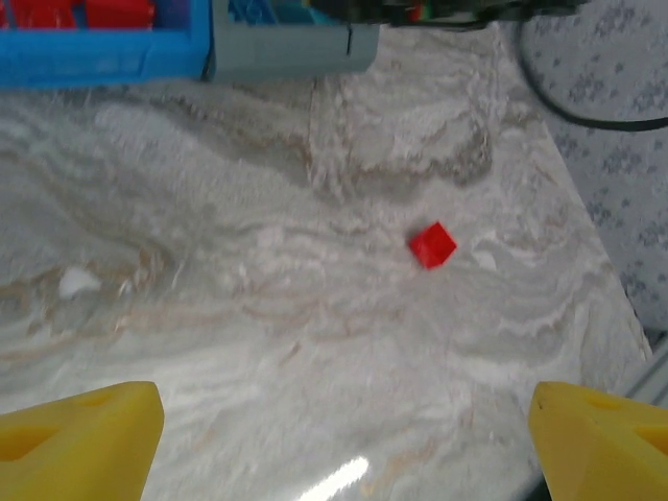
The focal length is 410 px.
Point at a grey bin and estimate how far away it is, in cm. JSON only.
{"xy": [256, 52], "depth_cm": 30.2}
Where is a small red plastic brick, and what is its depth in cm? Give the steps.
Pixel: (432, 245)
Endpoints: (418, 258), (448, 234)
Size in the image = sqrt((448 - 418)^2 + (258 - 234)^2) = 38 px
True size: about 3.7 cm
Distance = focal length * true size / size in the image = 410 * 3.7 / 38 = 39.9 cm
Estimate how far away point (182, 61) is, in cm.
28.1
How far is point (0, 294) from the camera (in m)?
0.23
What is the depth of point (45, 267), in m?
0.25
